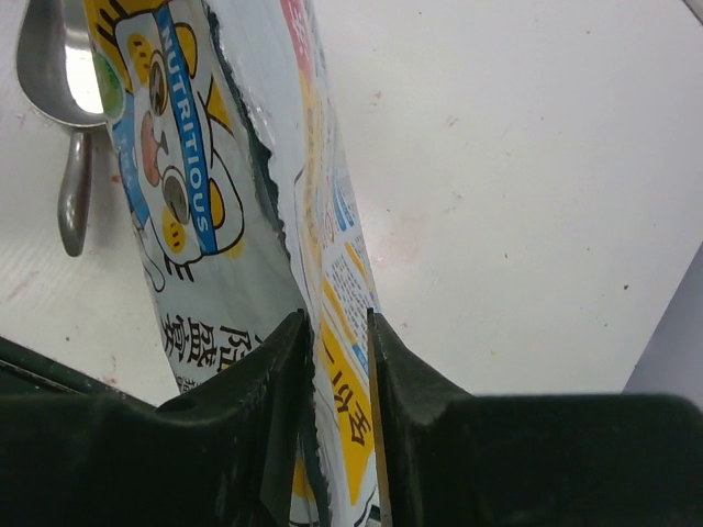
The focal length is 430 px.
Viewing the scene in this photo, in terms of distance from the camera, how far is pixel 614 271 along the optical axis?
0.54m

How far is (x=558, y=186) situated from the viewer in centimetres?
49.8

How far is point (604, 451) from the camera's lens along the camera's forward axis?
0.03 meters

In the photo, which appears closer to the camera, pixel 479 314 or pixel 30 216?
pixel 30 216

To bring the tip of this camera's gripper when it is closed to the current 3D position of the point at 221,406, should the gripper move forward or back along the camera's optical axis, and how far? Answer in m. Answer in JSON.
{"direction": "back", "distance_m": 0.076}

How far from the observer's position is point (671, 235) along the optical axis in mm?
559

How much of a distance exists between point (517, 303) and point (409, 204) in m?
0.18

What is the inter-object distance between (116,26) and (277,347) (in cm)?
17.2

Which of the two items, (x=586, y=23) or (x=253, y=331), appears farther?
(x=586, y=23)

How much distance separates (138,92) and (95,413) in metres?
0.21

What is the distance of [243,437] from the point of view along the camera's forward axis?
0.06 meters

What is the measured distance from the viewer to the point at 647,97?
20.71 inches

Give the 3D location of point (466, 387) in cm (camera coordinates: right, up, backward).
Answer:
(12.6, -13.7, -48.5)

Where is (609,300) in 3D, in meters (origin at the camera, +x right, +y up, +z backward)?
(0.320, -0.043, -0.537)

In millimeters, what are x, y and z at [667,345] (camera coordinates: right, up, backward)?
(418, -106, -569)

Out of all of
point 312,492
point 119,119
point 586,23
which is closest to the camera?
point 312,492

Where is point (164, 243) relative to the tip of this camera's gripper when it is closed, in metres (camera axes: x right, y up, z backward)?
(-0.086, 0.031, -0.059)

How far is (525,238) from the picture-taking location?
49.0 cm

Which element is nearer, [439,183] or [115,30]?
[115,30]

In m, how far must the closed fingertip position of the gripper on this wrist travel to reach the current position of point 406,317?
0.31

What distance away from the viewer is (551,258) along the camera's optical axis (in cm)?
50.4

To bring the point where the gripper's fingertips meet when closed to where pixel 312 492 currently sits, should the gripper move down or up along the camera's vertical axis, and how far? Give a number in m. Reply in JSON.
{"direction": "down", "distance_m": 0.051}

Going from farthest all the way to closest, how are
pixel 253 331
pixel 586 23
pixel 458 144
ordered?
pixel 586 23 → pixel 458 144 → pixel 253 331

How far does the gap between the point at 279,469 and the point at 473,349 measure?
424 mm

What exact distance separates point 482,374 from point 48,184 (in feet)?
1.51

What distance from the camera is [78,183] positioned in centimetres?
31.9

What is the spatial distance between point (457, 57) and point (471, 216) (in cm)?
16.6
